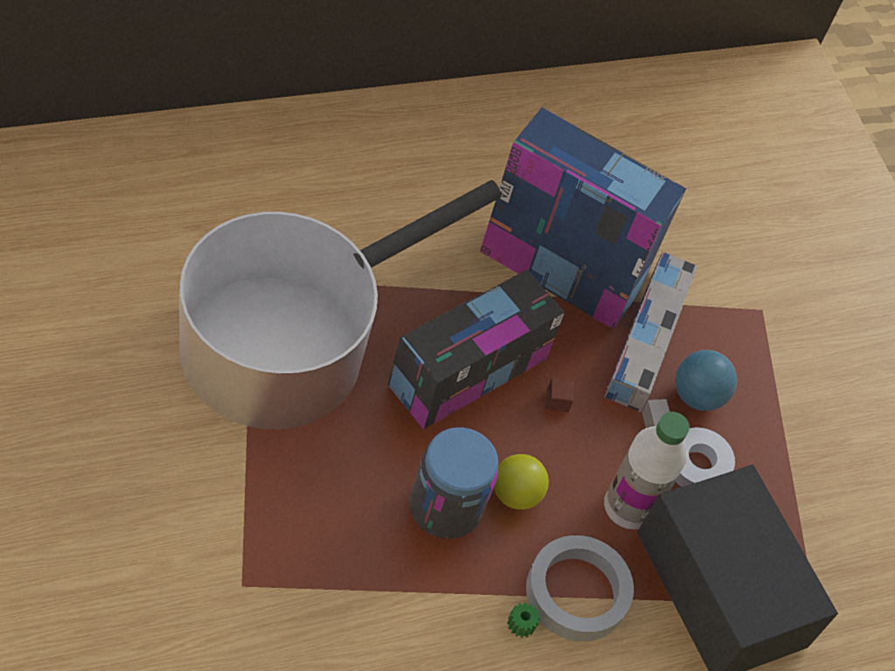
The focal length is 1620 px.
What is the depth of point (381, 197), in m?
1.874
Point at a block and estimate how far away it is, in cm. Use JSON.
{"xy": [559, 395], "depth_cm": 173.2}
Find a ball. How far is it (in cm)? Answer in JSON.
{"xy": [521, 481], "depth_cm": 163.3}
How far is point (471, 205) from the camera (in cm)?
171.4
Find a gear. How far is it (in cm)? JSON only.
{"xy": [523, 619], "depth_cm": 160.6}
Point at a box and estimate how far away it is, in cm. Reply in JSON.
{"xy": [579, 217], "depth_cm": 172.1}
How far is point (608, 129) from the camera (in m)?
1.993
